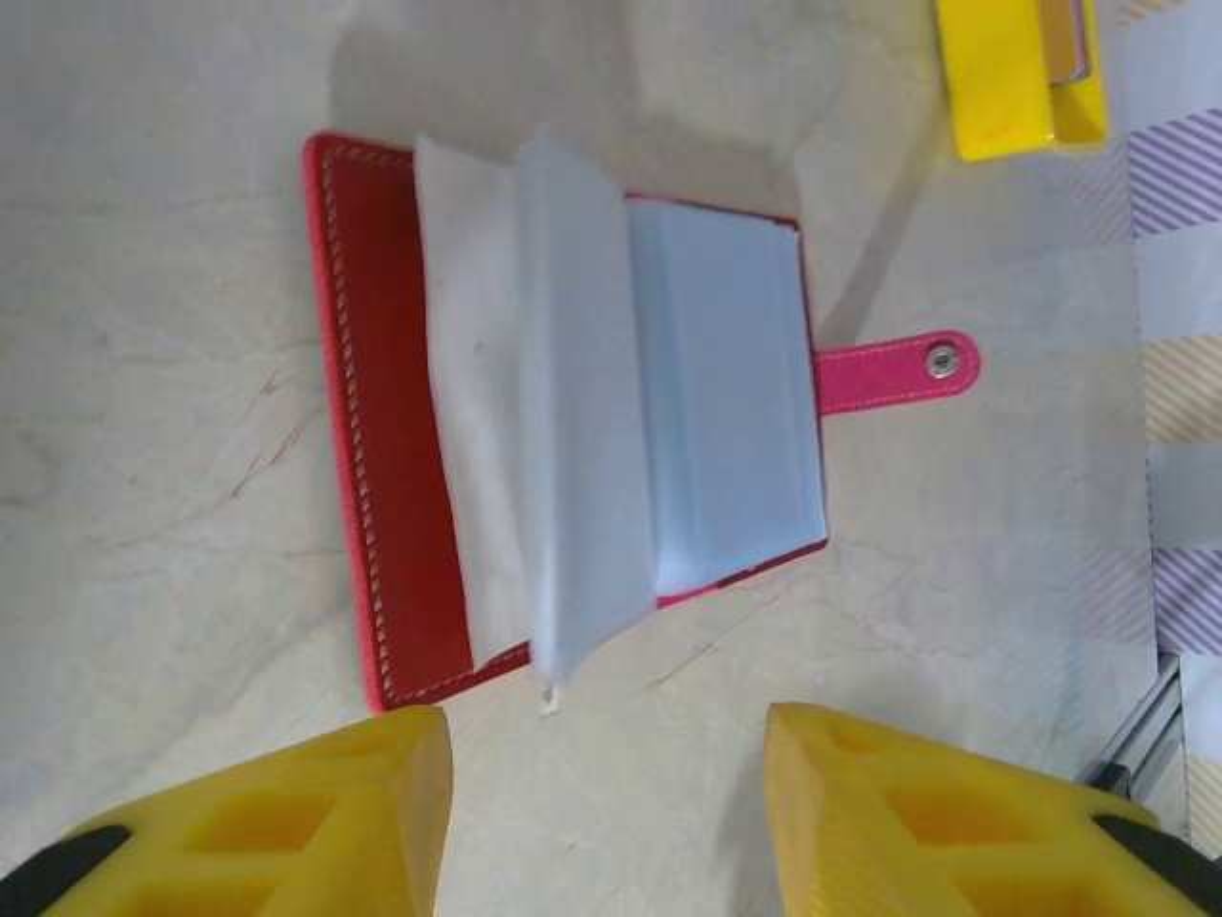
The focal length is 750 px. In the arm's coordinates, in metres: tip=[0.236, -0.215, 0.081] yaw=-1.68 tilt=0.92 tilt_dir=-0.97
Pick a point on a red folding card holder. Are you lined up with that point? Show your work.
Red folding card holder: pixel (363, 214)
Spot straight below the gripper: (379, 682)
Gap right in the picture ≈ -0.007 m
Gap up in the picture ≈ 0.084 m
Picture right, in the arm's axes = (cos(yaw), sin(yaw)) = (cos(-1.68), sin(-1.68)) = (-0.109, -0.994)
Picture up, in the arm's axes = (-sin(yaw), cos(yaw)) = (0.994, -0.109)
Move = gap right · picture right + gap up · picture up = -0.007 · (-0.109, -0.994) + 0.084 · (0.994, -0.109) = (0.084, -0.002) m
New position = tip + move = (0.236, -0.215) + (0.084, -0.002) = (0.320, -0.217) m
Distance to move = √(0.084² + (-0.002)²) = 0.084 m
Lined up (within 0.02 m)? 0.084 ≥ 0.02, so no
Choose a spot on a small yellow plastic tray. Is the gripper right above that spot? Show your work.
Small yellow plastic tray: pixel (1012, 106)
Spot straight below the gripper: (379, 682)
Gap right in the picture ≈ 0.267 m
Gap up in the picture ≈ 0.203 m
Picture right, in the arm's axes = (cos(yaw), sin(yaw)) = (cos(-1.68), sin(-1.68)) = (-0.109, -0.994)
Picture up, in the arm's axes = (-sin(yaw), cos(yaw)) = (0.994, -0.109)
Move = gap right · picture right + gap up · picture up = 0.267 · (-0.109, -0.994) + 0.203 · (0.994, -0.109) = (0.173, -0.288) m
New position = tip + move = (0.236, -0.215) + (0.173, -0.288) = (0.409, -0.503) m
Distance to move = √(0.173² + (-0.288)²) = 0.336 m
Lined up (within 0.02 m)? 0.336 ≥ 0.02, so no
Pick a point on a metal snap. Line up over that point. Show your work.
Metal snap: pixel (944, 358)
Spot straight below the gripper: (379, 682)
Gap right in the picture ≈ 0.176 m
Gap up in the picture ≈ 0.081 m
Picture right, in the arm's axes = (cos(yaw), sin(yaw)) = (cos(-1.68), sin(-1.68)) = (-0.109, -0.994)
Picture up, in the arm's axes = (-sin(yaw), cos(yaw)) = (0.994, -0.109)
Move = gap right · picture right + gap up · picture up = 0.176 · (-0.109, -0.994) + 0.081 · (0.994, -0.109) = (0.061, -0.184) m
New position = tip + move = (0.236, -0.215) + (0.061, -0.184) = (0.297, -0.399) m
Distance to move = √(0.061² + (-0.184)²) = 0.194 m
Lined up before the move (within 0.02 m)? 0.194 ≥ 0.02, so no
